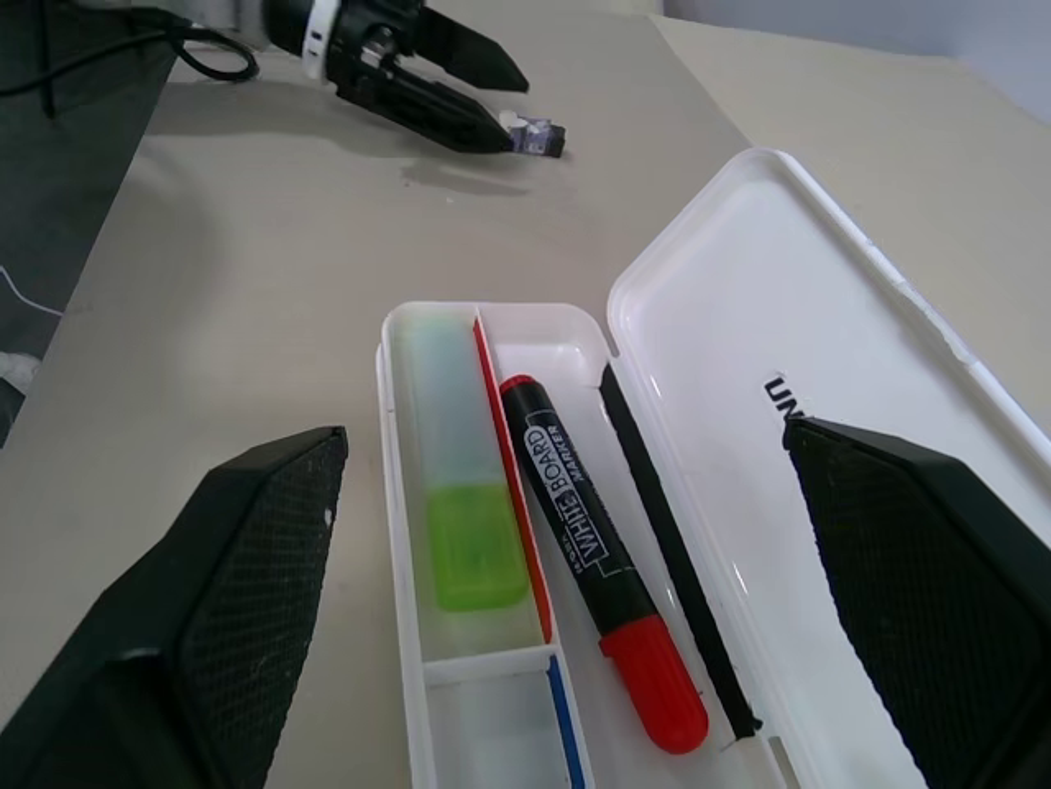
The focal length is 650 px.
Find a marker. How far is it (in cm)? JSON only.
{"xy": [636, 641], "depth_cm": 16.7}
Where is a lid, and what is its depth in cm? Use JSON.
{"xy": [761, 313], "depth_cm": 19.3}
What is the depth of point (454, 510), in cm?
18.3
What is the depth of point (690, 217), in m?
0.223
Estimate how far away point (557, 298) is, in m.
0.278
